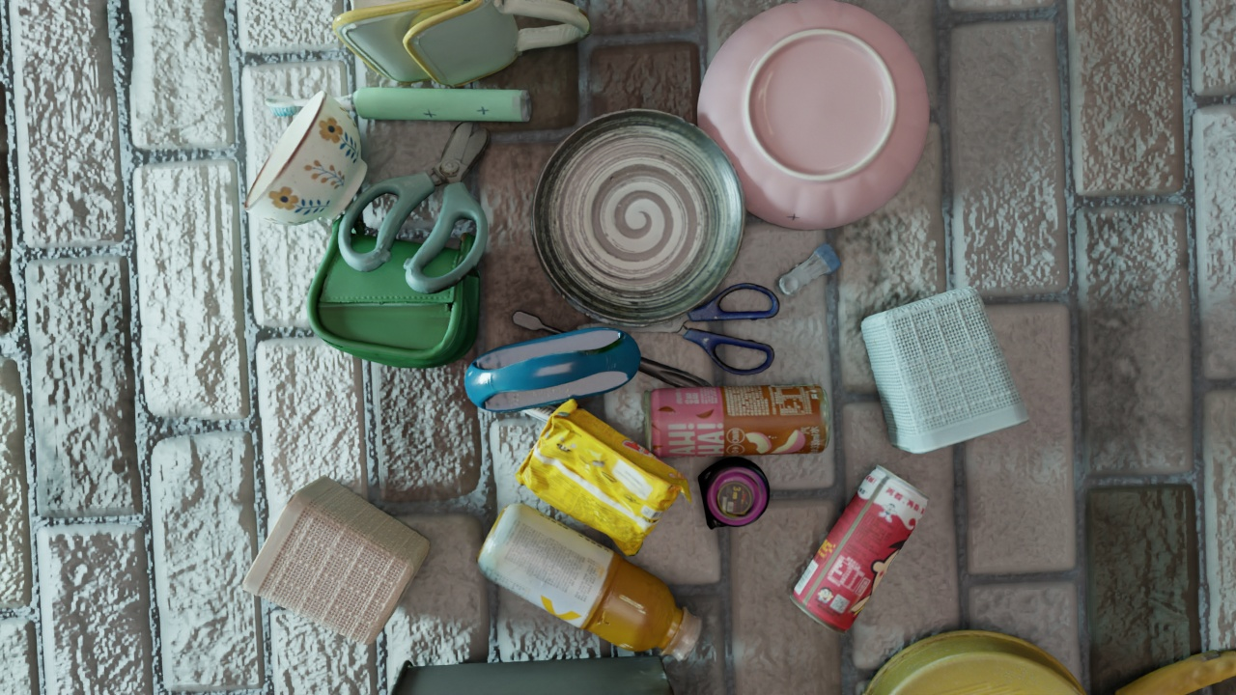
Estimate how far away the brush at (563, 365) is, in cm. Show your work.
Opposite edges: (465, 389), (640, 350)
True size across the line of sight ≈ 14.3 cm
Apparent size = √((640 − 465)² + (389 − 350)²) = 179 px
Focal length ≈ 890 px
Depth = focal length × true size ÷ apparent size = 890 × 14.3 ÷ 179 = 71.1 cm
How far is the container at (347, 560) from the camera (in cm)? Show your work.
Opposite edges: (274, 525), (401, 598)
True size across the line of sight ≈ 11.9 cm
Apparent size = √((401 − 274)² + (598 − 525)²) = 146 px
Depth = focal length × true size ÷ apparent size = 890 × 11.9 ÷ 146 = 72.5 cm
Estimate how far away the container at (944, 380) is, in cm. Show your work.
Opposite edges: (918, 300), (963, 441)
True size across the line of sight ≈ 11.8 cm
Apparent size = √((963 − 918)² + (441 − 300)²) = 148 px
Depth = focal length × true size ÷ apparent size = 890 × 11.8 ÷ 148 = 71.0 cm
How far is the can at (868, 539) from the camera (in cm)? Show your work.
Opposite edges: (903, 480), (814, 619)
True size across the line of sight ≈ 13.6 cm
Apparent size = √((903 − 814)² + (619 − 480)²) = 165 px
Depth = focal length × true size ÷ apparent size = 890 × 13.6 ÷ 165 = 73.4 cm
